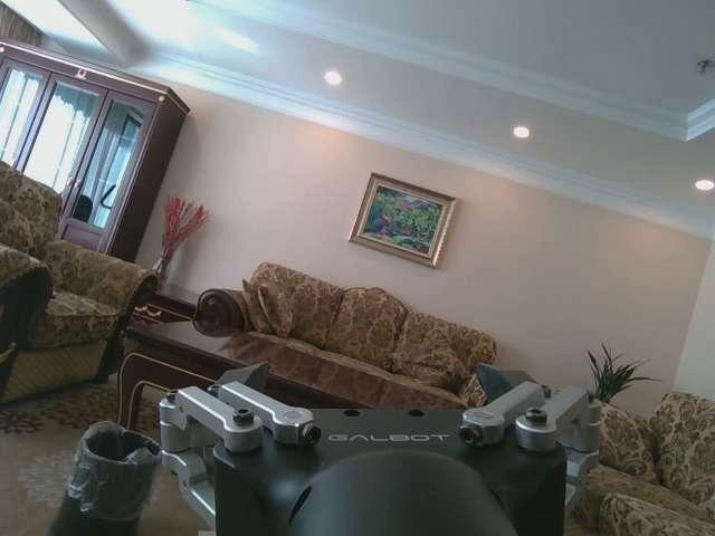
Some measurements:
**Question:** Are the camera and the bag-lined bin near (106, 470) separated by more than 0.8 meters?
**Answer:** yes

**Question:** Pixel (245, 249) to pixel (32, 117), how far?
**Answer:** 2.07 meters

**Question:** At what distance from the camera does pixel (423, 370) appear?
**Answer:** 3.25 meters

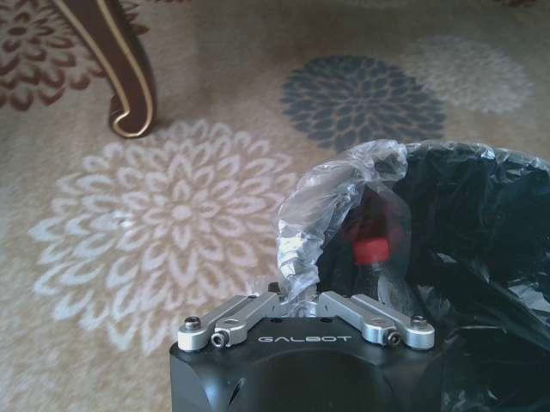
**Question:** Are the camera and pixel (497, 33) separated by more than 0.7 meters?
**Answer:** yes

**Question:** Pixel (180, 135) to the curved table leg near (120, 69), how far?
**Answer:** 0.16 meters

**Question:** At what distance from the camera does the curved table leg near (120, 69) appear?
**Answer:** 0.54 meters

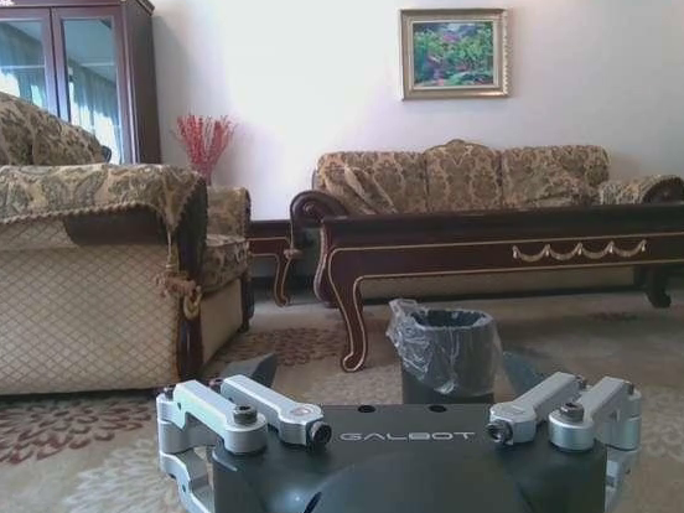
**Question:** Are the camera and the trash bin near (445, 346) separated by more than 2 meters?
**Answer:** no

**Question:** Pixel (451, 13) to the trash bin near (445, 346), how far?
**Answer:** 3.24 meters

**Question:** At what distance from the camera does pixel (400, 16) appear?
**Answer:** 3.55 meters

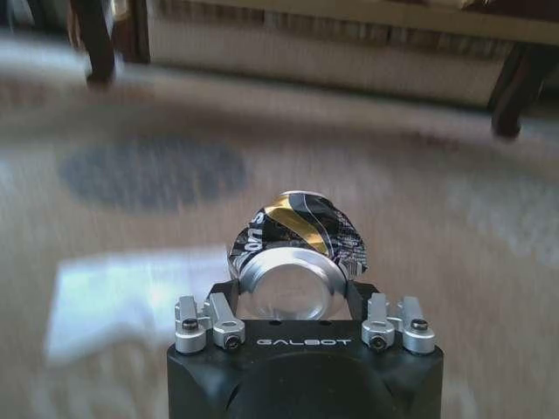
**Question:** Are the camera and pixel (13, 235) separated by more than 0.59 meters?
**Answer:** no

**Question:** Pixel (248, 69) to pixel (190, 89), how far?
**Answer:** 0.35 meters

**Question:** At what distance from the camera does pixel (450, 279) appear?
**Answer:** 0.47 meters

